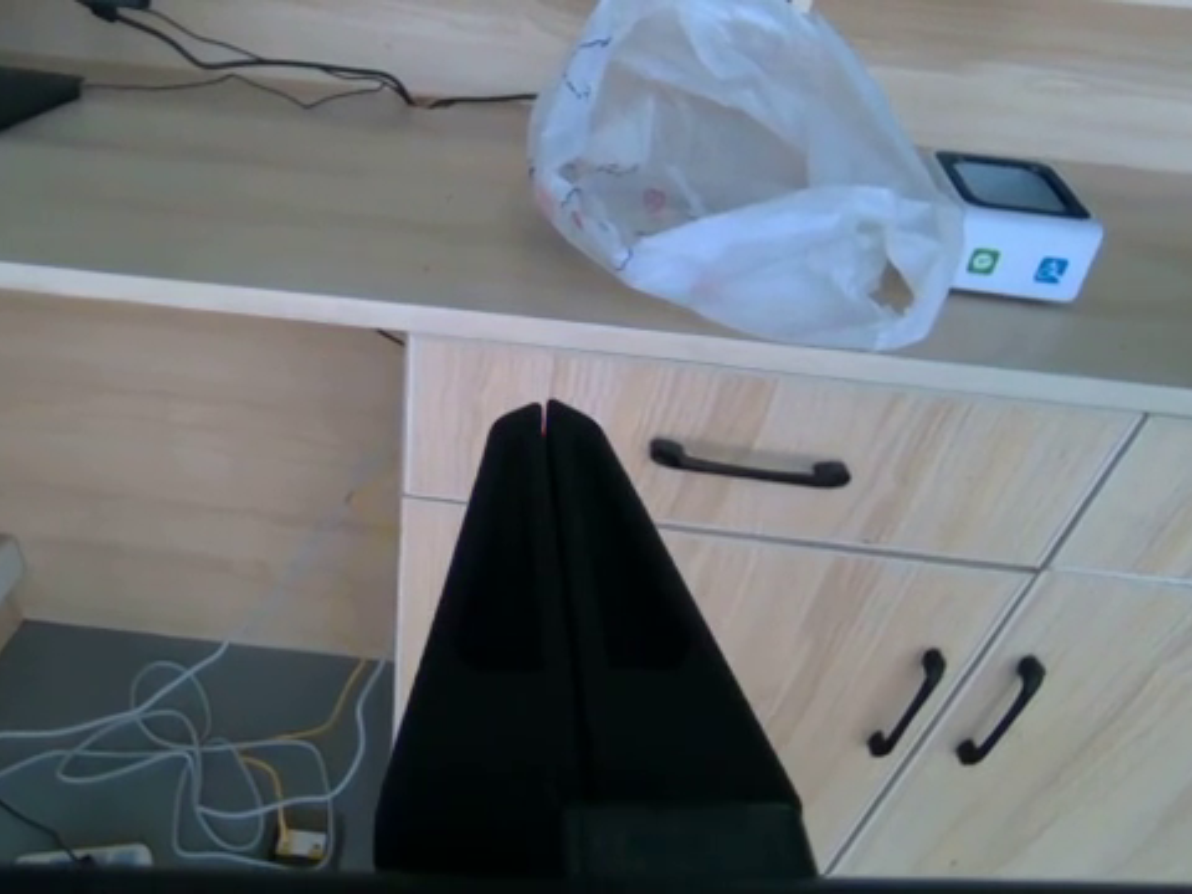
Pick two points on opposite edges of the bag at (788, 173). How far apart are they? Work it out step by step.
Real size ≈ 27.3 cm
Endpoints: (557, 75), (959, 246)
Apparent size = √((959 - 557)² + (246 - 75)²) = 437 px
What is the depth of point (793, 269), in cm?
47.1
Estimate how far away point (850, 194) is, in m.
0.468
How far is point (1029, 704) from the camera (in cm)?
67.1
